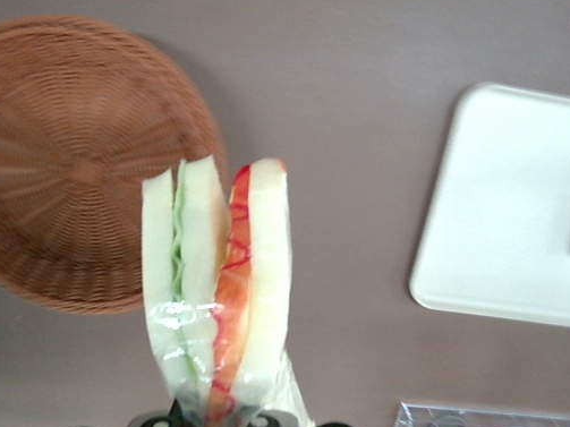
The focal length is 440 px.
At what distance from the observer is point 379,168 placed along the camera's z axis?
0.495m

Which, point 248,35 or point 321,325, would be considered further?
point 321,325

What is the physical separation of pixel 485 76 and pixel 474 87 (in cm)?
1.6

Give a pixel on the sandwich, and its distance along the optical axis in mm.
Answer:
[218, 282], 128 mm

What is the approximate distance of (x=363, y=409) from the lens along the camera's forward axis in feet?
1.929

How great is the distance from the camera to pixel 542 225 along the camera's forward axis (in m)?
0.523

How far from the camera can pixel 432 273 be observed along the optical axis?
1.745 ft

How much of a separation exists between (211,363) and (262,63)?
1.275ft

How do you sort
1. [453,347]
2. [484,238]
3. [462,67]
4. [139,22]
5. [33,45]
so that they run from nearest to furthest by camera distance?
1. [33,45]
2. [139,22]
3. [462,67]
4. [484,238]
5. [453,347]

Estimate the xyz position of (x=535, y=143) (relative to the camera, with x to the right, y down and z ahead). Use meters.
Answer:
(0.279, -0.078, 0.494)

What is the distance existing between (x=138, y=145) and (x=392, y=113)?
271mm

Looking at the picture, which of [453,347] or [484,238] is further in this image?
[453,347]

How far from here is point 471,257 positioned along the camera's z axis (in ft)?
1.736

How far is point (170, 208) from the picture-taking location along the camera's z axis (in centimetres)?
13.7

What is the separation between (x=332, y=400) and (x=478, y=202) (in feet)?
1.040

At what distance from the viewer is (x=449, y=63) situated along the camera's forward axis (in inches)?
18.41

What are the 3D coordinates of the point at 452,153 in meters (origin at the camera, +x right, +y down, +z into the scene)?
(0.186, -0.066, 0.492)

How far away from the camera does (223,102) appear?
465mm
